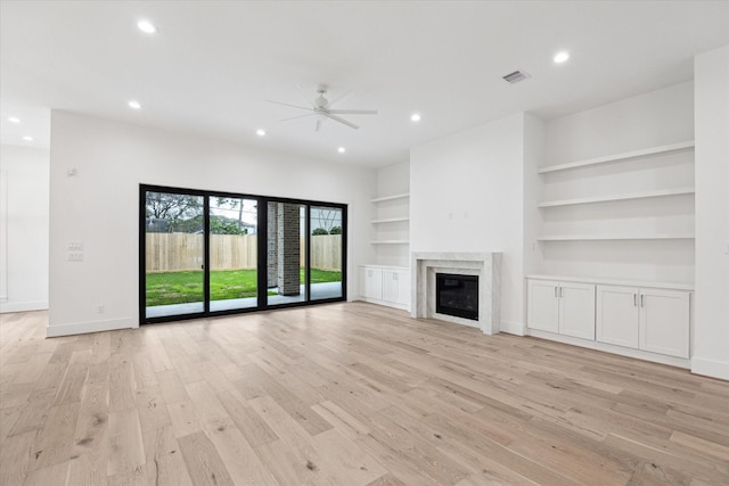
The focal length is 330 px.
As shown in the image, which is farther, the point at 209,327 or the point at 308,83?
the point at 209,327

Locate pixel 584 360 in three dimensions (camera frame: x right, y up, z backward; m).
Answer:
(2.45, -1.30, -3.71)

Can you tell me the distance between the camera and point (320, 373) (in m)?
3.26

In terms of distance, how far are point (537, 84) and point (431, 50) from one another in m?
1.52

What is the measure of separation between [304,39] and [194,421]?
3294 mm

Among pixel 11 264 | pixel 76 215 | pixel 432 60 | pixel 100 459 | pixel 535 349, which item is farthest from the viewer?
pixel 11 264

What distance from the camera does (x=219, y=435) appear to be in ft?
7.18

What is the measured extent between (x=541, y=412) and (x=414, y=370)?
1.19 m

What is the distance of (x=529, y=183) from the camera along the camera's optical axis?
15.8ft

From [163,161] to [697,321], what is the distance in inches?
287

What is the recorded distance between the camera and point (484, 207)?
17.2 feet

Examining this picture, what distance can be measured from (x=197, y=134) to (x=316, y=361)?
4.45 m

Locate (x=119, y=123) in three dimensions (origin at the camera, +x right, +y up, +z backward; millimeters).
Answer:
(-3795, 1849, -5160)

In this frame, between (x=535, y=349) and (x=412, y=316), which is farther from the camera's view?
(x=412, y=316)

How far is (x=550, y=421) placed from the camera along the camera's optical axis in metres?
2.38

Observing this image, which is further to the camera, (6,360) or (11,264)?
(11,264)

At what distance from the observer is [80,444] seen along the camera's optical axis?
2098 millimetres

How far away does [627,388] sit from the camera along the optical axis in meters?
2.95

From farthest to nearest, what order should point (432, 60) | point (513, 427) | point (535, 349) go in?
point (535, 349)
point (432, 60)
point (513, 427)

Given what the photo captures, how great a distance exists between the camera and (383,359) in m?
3.70

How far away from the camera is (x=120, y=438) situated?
2.15m

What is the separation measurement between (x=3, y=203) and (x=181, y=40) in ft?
20.5

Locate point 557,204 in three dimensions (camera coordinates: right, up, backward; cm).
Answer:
(272, 54, -470)
